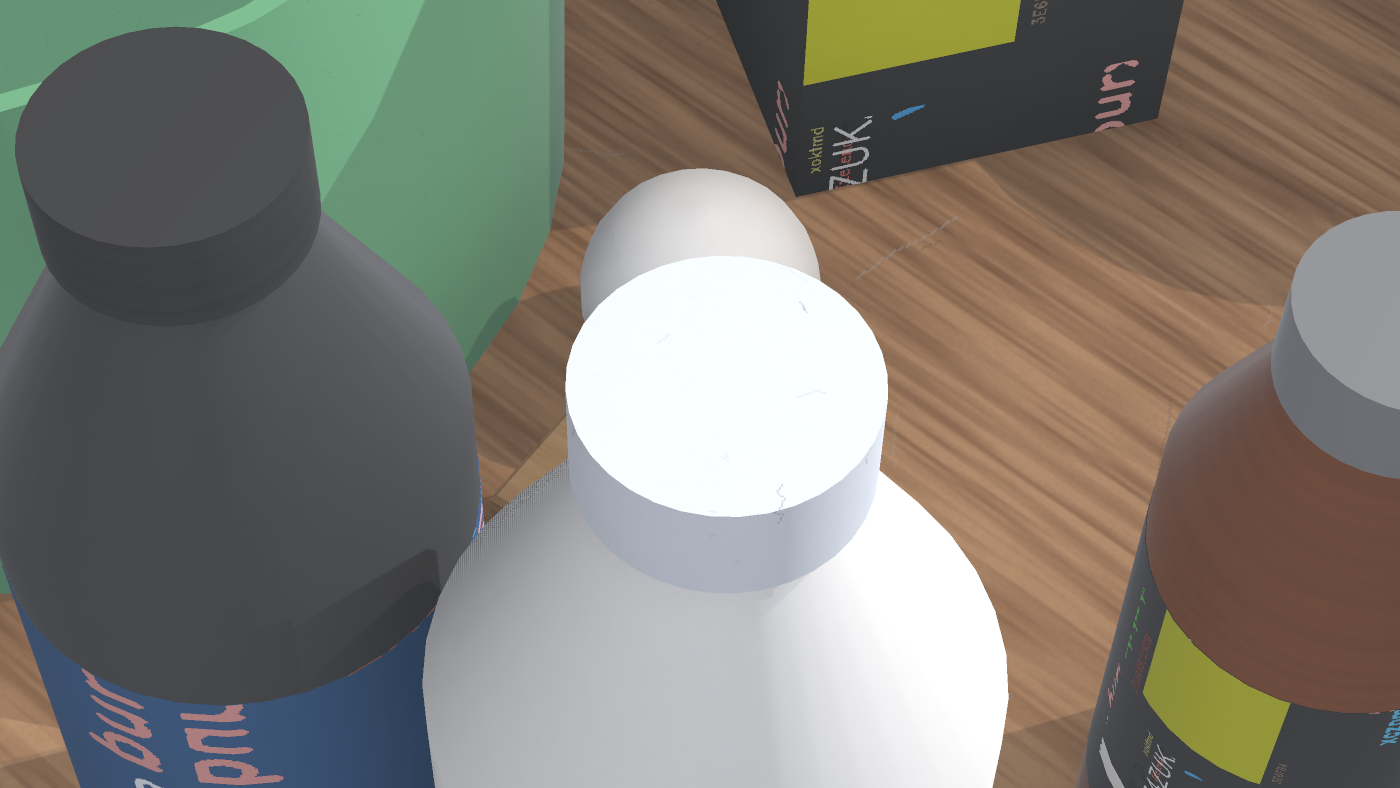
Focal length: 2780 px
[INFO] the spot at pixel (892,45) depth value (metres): 0.470
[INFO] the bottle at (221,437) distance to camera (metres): 0.298
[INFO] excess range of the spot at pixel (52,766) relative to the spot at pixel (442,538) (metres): 0.105
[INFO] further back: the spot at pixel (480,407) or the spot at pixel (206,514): spot at pixel (480,407)
